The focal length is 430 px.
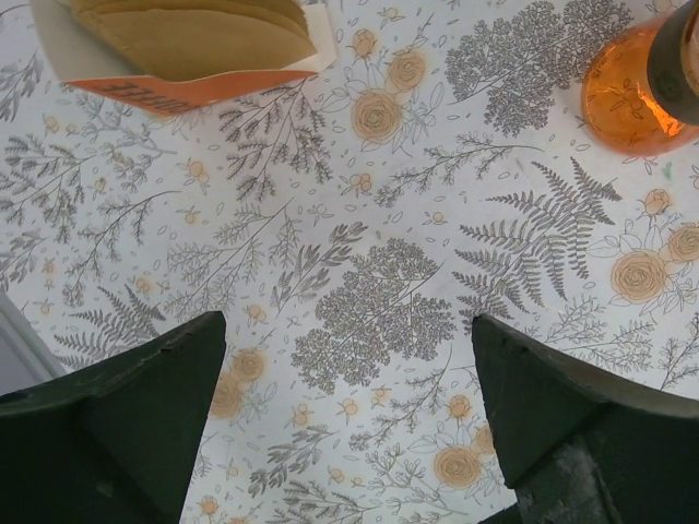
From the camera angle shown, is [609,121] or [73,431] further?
[609,121]

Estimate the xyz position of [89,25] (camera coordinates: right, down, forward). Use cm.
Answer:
(-15.6, -14.3, 25.1)

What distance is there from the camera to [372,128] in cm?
33.5

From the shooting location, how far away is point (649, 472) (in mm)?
61

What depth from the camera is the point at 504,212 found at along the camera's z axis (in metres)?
0.331

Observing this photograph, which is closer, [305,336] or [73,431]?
[73,431]

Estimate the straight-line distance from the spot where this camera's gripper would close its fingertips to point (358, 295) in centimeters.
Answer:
20.8

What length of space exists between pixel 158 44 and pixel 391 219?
0.671 ft

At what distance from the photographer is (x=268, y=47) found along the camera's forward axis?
304 millimetres

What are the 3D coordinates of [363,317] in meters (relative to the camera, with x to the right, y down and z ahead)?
(0.010, 0.043, 0.359)

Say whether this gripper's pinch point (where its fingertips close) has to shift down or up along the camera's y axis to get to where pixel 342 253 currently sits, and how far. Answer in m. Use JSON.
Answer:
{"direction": "up", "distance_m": 0.029}

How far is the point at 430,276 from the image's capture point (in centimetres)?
34.6

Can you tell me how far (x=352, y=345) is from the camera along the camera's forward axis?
0.365m

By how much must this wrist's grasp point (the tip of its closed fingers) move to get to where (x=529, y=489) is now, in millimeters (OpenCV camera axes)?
(45, 34, -48)

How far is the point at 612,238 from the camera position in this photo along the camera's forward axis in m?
0.323

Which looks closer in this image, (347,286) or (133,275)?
(347,286)

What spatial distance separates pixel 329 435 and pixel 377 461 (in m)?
0.048

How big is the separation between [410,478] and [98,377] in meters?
0.350

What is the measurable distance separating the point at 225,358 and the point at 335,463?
0.451ft

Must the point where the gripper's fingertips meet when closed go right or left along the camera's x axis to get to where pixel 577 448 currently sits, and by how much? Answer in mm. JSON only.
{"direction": "right", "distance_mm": 44}

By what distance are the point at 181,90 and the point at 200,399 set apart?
0.219m

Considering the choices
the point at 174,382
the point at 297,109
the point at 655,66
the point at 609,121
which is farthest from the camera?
the point at 297,109

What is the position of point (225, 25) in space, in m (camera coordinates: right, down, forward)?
(-0.083, -0.158, 0.278)

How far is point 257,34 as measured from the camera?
291mm

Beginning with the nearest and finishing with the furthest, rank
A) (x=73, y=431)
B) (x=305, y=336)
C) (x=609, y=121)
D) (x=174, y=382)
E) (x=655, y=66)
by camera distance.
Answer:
1. (x=73, y=431)
2. (x=174, y=382)
3. (x=655, y=66)
4. (x=609, y=121)
5. (x=305, y=336)

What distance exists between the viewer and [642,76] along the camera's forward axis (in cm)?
25.0

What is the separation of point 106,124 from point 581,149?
0.390 meters
